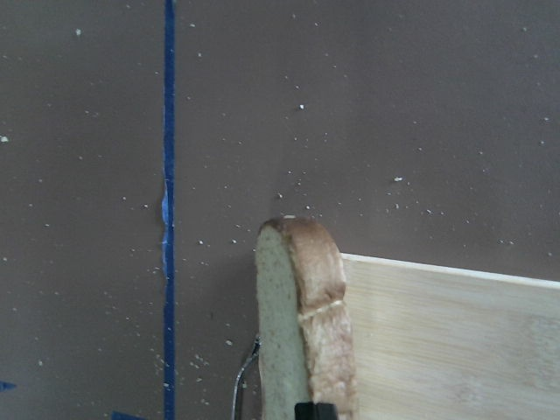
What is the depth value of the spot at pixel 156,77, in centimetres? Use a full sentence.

The scene depth at the spot at pixel 156,77 is 32.0 centimeters.

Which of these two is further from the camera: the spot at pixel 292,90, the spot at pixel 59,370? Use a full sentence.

In terms of distance to the camera, between the spot at pixel 292,90 and the spot at pixel 59,370 the larger belongs to the spot at pixel 59,370.

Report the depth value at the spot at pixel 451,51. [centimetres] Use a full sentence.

The spot at pixel 451,51 has a depth from the camera of 24.3 centimeters.

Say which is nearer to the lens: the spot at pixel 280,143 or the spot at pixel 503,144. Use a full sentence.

Comparing how far the spot at pixel 280,143 and the spot at pixel 503,144 are from the camera, the nearer is the spot at pixel 503,144.

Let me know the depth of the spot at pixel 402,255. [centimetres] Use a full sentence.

The depth of the spot at pixel 402,255 is 25.6 centimeters.

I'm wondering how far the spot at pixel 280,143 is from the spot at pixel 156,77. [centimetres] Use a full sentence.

Measured point to point, the spot at pixel 156,77 and the spot at pixel 280,143 are 12.0 centimeters apart.

